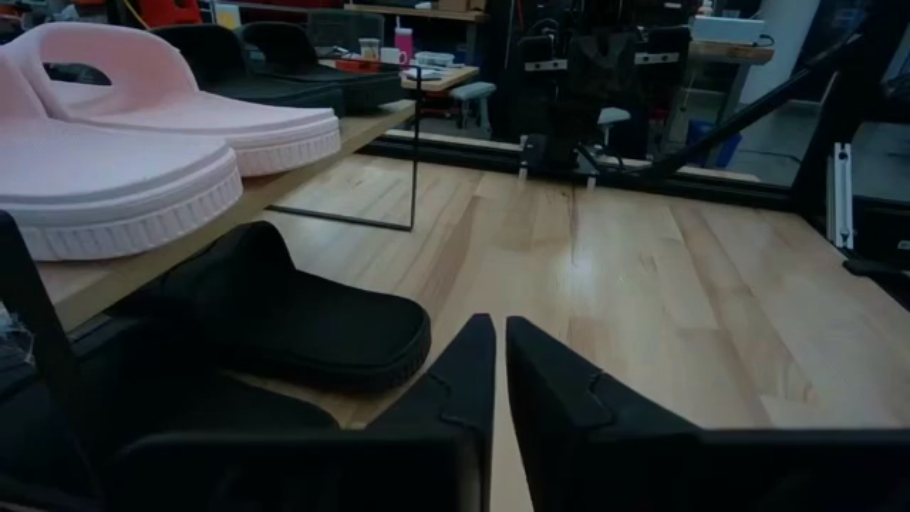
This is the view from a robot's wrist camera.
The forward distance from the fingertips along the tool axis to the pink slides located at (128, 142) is 10.4 cm.
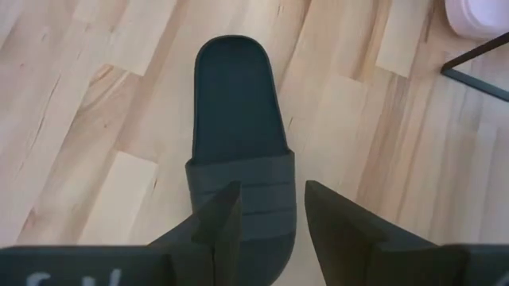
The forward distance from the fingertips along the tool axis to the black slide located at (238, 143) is 12.0 cm.
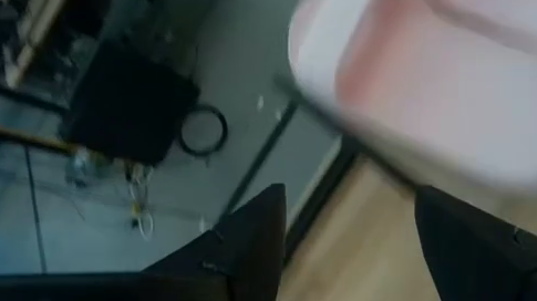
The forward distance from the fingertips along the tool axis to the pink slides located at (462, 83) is 11.6 cm.
